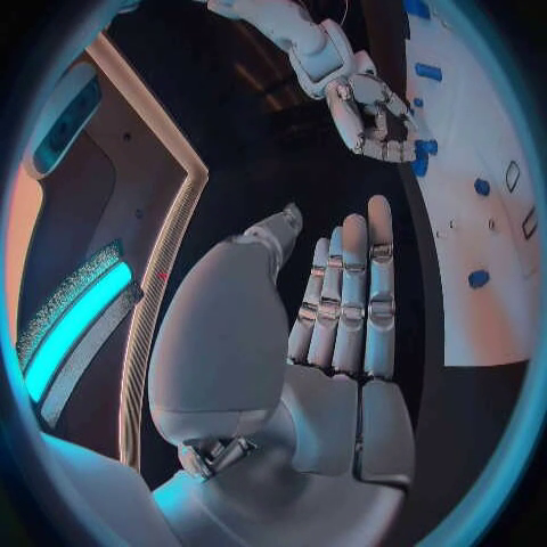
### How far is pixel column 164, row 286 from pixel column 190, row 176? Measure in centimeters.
roughly 98.0 cm

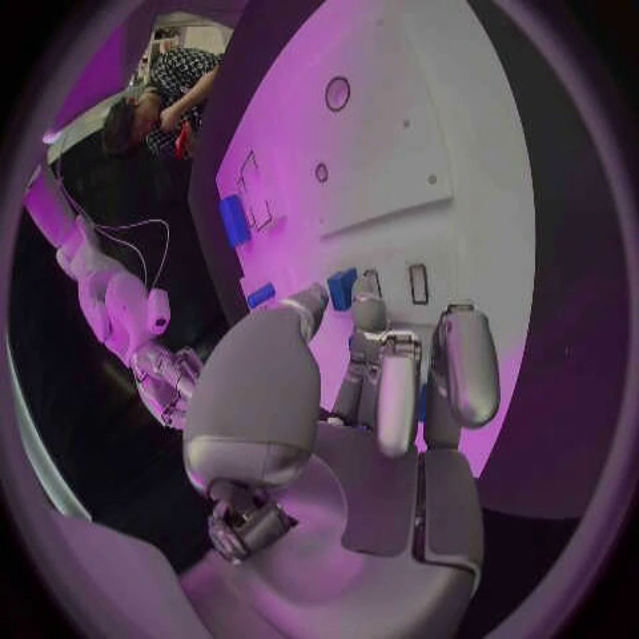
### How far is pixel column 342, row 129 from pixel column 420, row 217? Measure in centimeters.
roughly 7.2 cm

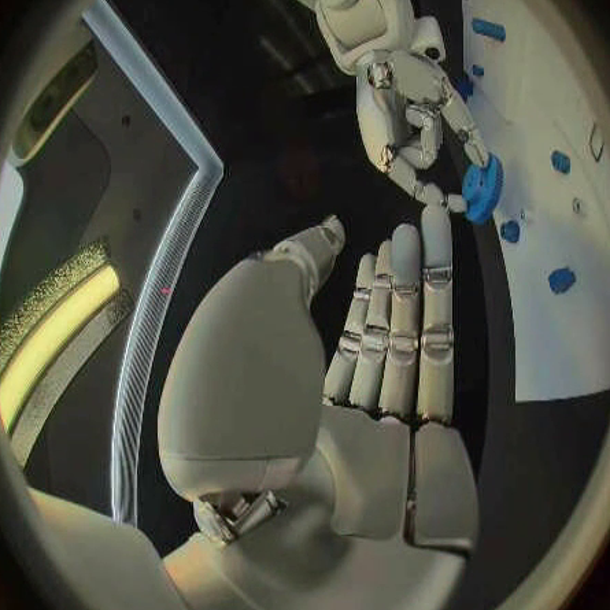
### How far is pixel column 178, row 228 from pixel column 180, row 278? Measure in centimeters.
roughly 34.4 cm

